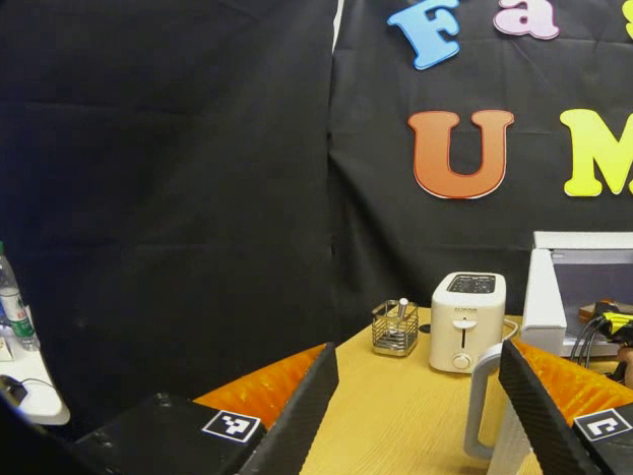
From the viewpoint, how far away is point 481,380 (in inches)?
7.79

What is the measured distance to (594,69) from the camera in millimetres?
562

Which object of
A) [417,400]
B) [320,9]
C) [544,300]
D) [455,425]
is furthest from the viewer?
[320,9]

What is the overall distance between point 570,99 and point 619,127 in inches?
6.94

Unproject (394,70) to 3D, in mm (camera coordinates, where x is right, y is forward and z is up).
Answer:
(215, 895, 604)

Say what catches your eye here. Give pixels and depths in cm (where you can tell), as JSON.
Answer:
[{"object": "white toaster", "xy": [467, 319], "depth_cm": 43.5}, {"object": "wire basket", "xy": [394, 328]}, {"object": "white jug", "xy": [509, 456]}]

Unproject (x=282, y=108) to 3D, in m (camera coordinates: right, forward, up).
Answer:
(-0.116, 0.856, 0.401)

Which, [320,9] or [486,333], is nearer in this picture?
[486,333]

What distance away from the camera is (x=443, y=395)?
0.415 meters

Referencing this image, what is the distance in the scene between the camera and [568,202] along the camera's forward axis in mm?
665

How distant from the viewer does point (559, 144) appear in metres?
0.662

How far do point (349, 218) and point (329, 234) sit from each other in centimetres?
8.3

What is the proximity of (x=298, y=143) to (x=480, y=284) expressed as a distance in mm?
654

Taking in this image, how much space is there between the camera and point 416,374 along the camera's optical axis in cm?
48.7

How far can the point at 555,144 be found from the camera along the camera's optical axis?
0.669 m

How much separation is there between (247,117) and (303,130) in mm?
188

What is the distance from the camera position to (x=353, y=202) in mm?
987

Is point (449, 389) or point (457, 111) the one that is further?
point (457, 111)
